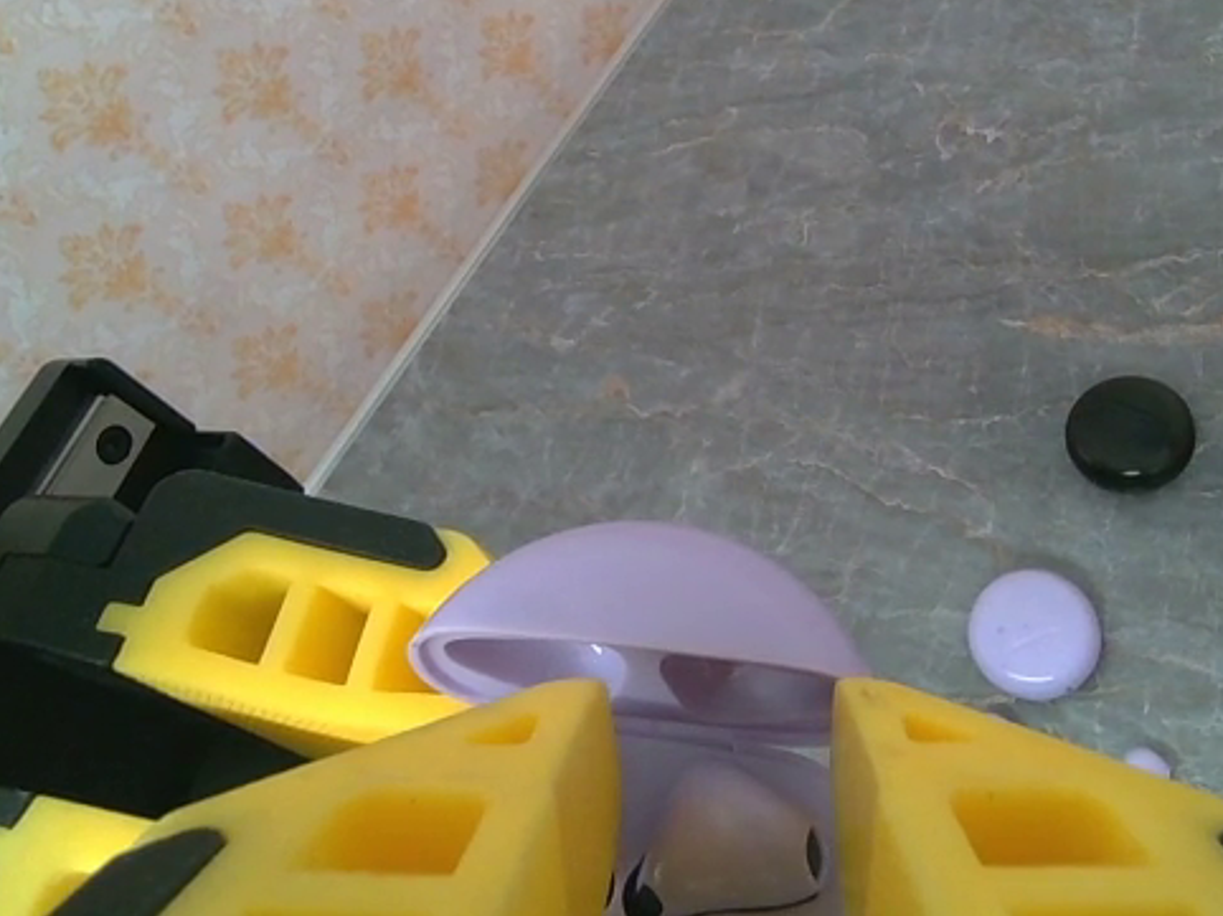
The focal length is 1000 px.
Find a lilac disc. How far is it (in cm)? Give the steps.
Position in the image: (1033, 625)
Opposite edges: (970, 635), (1099, 635)
Size in pixels = 1099 - 970 = 129 px
Real size ≈ 4.7 cm
Distance from the camera = focal length × real size / size in pixels = 1000 × 4.7 / 129 = 36.4 cm
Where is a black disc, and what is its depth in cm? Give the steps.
Position in the image: (1127, 432)
Opposite edges: (1131, 376), (1131, 488)
Size in pixels = 488 - 376 = 112 px
Real size ≈ 4.7 cm
Distance from the camera = focal length × real size / size in pixels = 1000 × 4.7 / 112 = 42.0 cm
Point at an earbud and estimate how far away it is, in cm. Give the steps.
Position in the image: (734, 851)
Opposite edges: (644, 858), (810, 822)
Size in pixels = √((810 - 644)² + (858 - 822)²) = 170 px
Real size ≈ 1.7 cm
Distance from the camera = focal length × real size / size in pixels = 1000 × 1.7 / 170 = 10.0 cm
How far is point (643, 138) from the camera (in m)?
0.66
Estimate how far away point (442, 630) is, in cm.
9.7
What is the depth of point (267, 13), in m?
0.61
